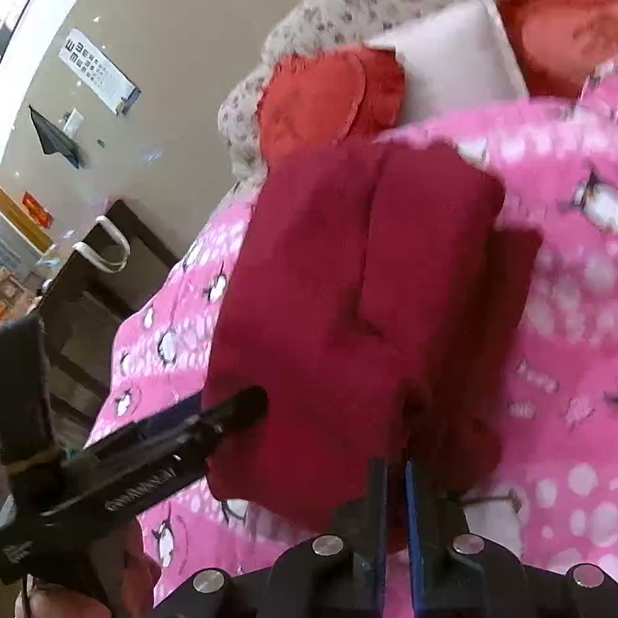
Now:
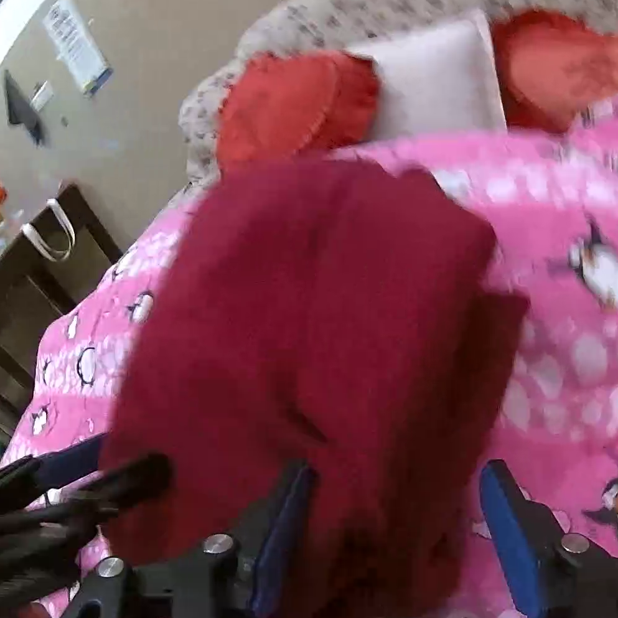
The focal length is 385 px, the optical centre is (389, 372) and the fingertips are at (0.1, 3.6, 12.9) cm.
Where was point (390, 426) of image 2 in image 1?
[437, 343]
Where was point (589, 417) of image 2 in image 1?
[603, 323]
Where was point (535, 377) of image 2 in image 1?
[557, 295]
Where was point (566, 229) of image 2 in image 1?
[569, 175]
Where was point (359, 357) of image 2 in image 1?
[410, 292]
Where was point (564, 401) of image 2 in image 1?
[583, 312]
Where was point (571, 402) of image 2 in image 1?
[588, 313]
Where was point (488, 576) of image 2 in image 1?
[527, 452]
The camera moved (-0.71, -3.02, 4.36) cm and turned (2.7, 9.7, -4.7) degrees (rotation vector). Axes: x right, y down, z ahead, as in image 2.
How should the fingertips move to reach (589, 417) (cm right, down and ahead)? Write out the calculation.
Match in image 1: (603, 323)
Lens distortion: too large to triangulate
Depth by eye ≈ 16.3 cm
Right of the camera ≈ 9.4 cm
Down from the camera ≈ 2.1 cm
Offset = (right, down, depth) - fingertips = (9.4, 2.1, 16.3) - (0.1, 3.6, 12.9) = (9.3, -1.5, 3.4) cm
If I closed now, would that point be between the fingertips? no
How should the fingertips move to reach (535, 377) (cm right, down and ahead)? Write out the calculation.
Match in image 1: (557, 295)
Lens distortion: too large to triangulate
Depth by eye ≈ 17.2 cm
Right of the camera ≈ 6.9 cm
Down from the camera ≈ 0.2 cm
Offset = (right, down, depth) - fingertips = (6.9, 0.2, 17.2) - (0.1, 3.6, 12.9) = (6.8, -3.4, 4.3) cm
If I closed now, would that point be between the fingertips? no
